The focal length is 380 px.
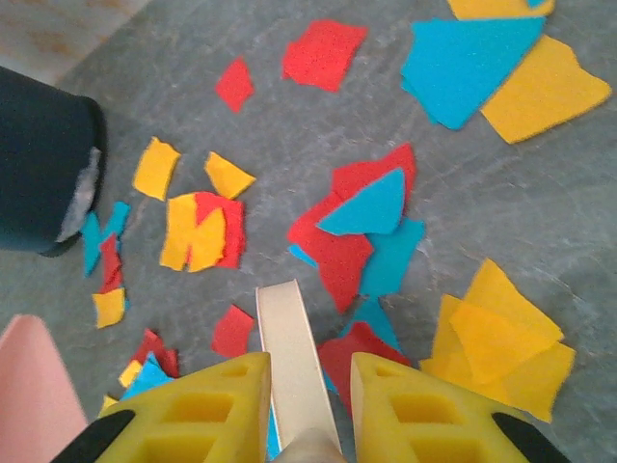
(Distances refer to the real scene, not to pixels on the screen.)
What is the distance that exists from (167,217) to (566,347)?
1.132 feet

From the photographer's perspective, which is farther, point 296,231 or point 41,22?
point 41,22

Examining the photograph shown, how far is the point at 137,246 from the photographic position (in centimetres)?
40.6

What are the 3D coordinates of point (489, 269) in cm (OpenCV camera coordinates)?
(9.9, 2.3, 20.9)

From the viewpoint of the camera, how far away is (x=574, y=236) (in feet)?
0.621

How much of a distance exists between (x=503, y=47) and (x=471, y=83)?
2.5 cm

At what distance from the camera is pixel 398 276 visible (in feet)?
0.779

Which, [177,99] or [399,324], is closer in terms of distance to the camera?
[399,324]

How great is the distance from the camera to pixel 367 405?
0.069 meters

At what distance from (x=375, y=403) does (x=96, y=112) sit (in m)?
0.549

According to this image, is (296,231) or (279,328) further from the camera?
(296,231)

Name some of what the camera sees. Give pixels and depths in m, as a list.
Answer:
- brush handle (289, 357): 0.159 m
- scraps (365, 207): 0.255 m

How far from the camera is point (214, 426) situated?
60mm

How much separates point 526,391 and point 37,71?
0.764m

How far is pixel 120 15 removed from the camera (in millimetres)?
499

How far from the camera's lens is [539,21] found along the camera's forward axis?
20.8 cm

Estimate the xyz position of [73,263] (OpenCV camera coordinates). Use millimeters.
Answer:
(-307, 46, 481)

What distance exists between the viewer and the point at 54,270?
0.511 m
